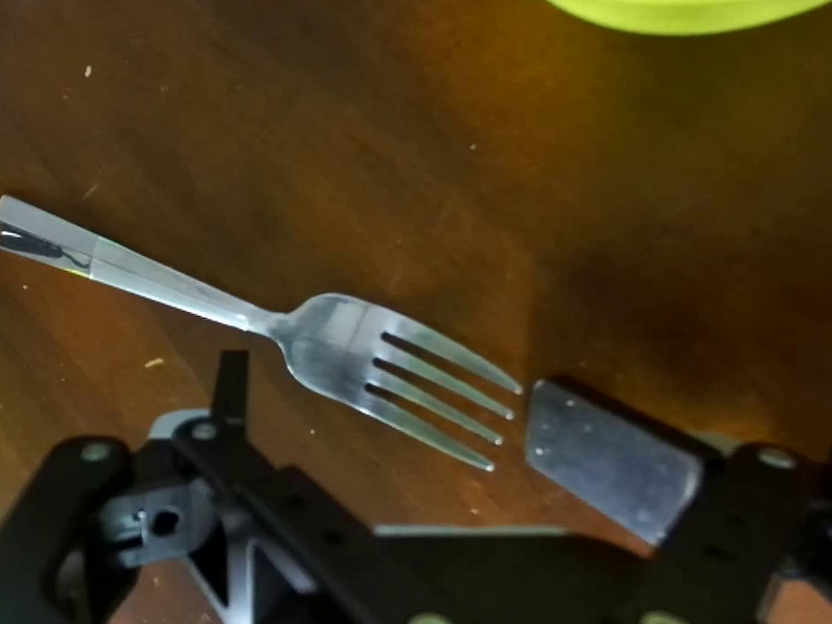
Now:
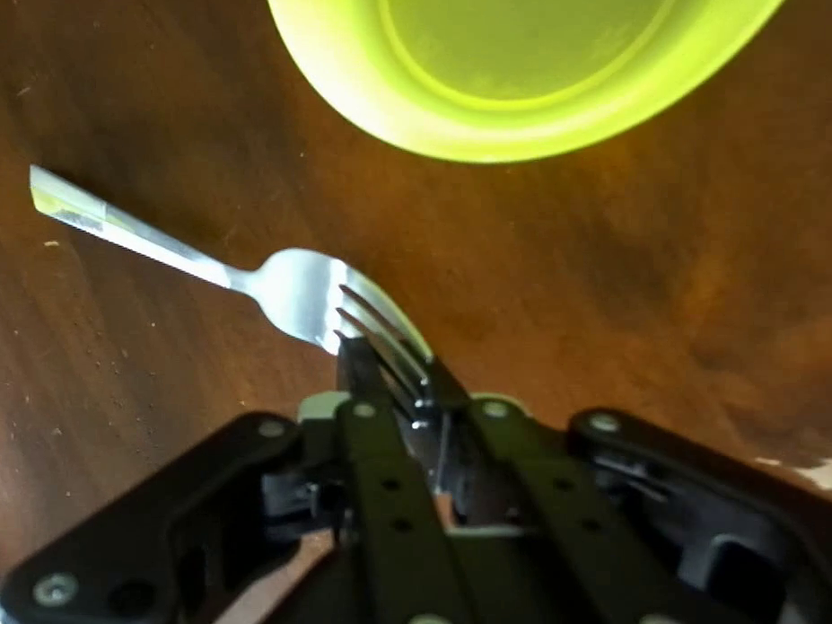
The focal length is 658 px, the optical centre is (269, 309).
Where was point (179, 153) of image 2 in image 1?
[300, 199]
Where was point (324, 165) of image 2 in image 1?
[510, 150]
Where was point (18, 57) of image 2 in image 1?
[78, 157]
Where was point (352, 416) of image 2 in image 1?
on the gripper
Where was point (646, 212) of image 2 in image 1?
out of view
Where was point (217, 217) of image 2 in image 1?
[372, 264]
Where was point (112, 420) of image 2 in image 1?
hidden
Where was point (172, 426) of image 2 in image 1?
hidden
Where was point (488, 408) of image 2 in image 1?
on the gripper
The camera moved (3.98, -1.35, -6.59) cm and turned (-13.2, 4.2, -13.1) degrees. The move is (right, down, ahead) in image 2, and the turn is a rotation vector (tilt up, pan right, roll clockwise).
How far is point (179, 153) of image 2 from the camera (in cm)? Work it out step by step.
Match in image 1: (300, 199)
Lens distortion: small
Corrected for the turn = (300, 199) rotated by (13.2, -4.2, 13.1) degrees = (296, 41)
Shift in x = 296 − 179 = 117 px
Pixels from centre = 296 − 269 = 27 px
Depth = (focal length × move right − pixels from centre × move ahead) ÷ shift = (658 × 3.98 − 27 × (-6.59)) ÷ 117 = (2618.84 − (-177.93)) ÷ 117 = 2796.77 ÷ 117 = 23.9 cm
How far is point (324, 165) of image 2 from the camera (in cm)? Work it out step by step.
Match in image 1: (510, 150)
Lens distortion: small
Corrected for the turn = (510, 150) rotated by (13.2, -4.2, 13.1) degrees = (521, 44)
Shift in x = 521 − 324 = 197 px
Pixels from centre = 521 − 269 = 252 px
Depth = (focal length × move right − pixels from centre × move ahead) ÷ shift = (658 × 3.98 − 252 × (-6.59)) ÷ 197 = (2618.84 − (-1660.68)) ÷ 197 = 4279.52 ÷ 197 = 21.7 cm
